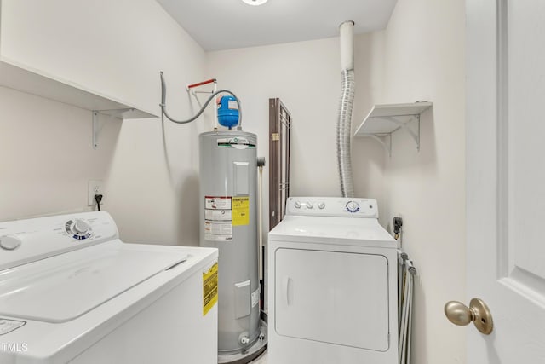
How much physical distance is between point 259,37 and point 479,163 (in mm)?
2306

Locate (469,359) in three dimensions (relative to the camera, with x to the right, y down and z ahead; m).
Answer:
(0.47, 0.42, 0.59)

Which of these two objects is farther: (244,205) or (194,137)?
(194,137)

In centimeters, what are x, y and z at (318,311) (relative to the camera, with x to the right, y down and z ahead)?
(27, 77, 147)

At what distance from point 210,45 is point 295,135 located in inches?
49.3

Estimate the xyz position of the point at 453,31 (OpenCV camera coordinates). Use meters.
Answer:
(0.74, -0.61, 1.00)

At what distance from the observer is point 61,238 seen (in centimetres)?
94

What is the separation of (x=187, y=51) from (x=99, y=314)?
230cm

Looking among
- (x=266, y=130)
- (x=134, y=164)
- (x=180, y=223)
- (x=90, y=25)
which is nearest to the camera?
(x=90, y=25)

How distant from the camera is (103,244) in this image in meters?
1.09

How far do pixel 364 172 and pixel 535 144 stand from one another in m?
1.97

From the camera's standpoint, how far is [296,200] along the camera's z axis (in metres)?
2.16

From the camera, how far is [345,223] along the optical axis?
6.19 feet

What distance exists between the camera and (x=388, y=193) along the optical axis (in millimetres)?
2137

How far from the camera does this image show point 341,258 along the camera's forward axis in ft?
4.73

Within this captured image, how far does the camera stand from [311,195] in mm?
2408

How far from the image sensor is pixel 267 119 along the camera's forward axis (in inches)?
99.0

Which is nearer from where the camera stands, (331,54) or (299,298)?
(299,298)

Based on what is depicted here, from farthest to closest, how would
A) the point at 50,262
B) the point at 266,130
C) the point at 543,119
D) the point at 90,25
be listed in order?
1. the point at 266,130
2. the point at 90,25
3. the point at 50,262
4. the point at 543,119

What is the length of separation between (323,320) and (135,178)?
146 centimetres

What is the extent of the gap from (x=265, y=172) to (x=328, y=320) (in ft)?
4.69

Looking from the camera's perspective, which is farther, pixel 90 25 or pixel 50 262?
pixel 90 25

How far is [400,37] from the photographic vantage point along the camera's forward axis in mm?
1769
